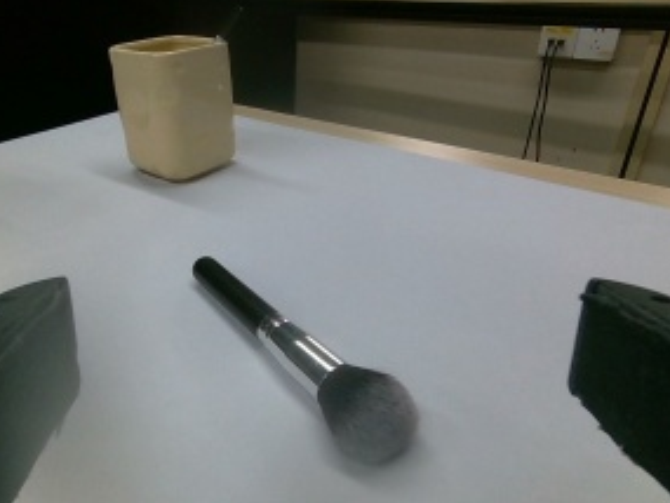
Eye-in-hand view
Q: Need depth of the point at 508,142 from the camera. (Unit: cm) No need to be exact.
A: 150 centimeters
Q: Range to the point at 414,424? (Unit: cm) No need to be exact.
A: 19 centimeters
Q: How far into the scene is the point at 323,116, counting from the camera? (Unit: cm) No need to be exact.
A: 179 centimeters
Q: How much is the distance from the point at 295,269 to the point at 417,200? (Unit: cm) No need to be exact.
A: 13 centimeters
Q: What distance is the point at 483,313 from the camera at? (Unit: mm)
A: 280 millimeters
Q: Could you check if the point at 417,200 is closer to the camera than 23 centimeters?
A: no
